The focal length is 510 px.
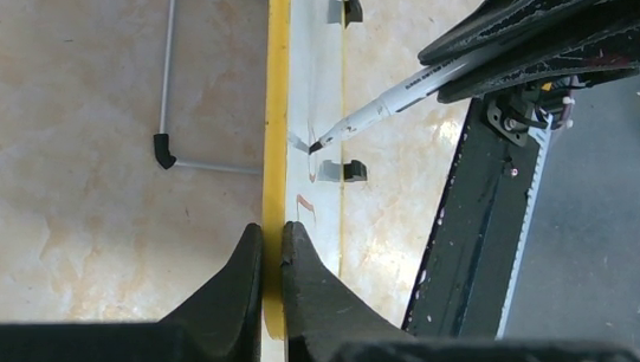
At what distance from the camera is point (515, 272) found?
57.4 cm

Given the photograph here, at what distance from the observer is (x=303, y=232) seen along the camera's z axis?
132 mm

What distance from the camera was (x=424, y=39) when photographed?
534 mm

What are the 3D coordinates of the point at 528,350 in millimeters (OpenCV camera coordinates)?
(14, 11, 36)

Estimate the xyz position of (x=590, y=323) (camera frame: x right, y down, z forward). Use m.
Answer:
(0.325, 0.172, 0.648)

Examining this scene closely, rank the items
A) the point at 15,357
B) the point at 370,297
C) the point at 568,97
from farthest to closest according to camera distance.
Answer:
the point at 568,97, the point at 370,297, the point at 15,357

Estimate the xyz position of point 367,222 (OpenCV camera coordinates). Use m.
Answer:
(0.041, 0.037, 0.467)

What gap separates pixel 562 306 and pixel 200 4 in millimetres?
521

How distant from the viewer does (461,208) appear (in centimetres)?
53.8

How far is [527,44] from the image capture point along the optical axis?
0.583ft

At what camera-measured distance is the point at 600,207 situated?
2.255 feet

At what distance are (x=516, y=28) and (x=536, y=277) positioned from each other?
0.482 metres

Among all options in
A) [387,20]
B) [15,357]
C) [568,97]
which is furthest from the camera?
[568,97]

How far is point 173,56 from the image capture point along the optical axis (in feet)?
1.223

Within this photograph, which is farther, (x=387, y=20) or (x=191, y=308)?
(x=387, y=20)

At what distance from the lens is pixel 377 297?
18.35 inches

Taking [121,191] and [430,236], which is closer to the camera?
[121,191]

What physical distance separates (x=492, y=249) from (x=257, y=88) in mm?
310

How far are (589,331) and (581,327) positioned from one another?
19 mm

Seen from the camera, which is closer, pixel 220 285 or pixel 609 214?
pixel 220 285

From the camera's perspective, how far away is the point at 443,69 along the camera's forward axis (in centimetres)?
19.2

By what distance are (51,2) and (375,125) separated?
0.948 feet

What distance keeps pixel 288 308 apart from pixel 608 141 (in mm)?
740
